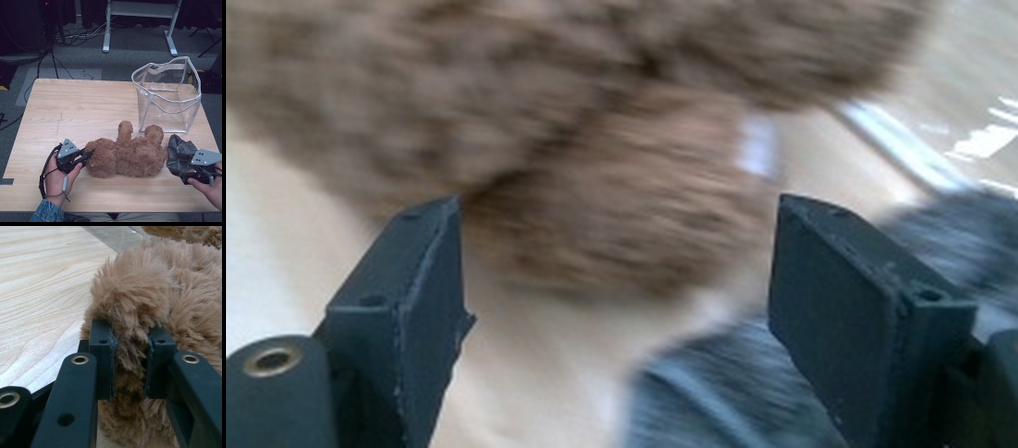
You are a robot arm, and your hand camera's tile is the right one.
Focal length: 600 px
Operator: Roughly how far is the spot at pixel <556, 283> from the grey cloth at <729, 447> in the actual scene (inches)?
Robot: 2.7 inches
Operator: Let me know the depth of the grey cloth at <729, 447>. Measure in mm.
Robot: 171 millimeters
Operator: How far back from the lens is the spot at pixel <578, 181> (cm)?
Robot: 17.8 centimeters
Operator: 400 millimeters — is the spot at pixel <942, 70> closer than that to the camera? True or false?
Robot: True
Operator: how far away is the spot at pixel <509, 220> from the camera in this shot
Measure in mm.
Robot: 181 millimeters
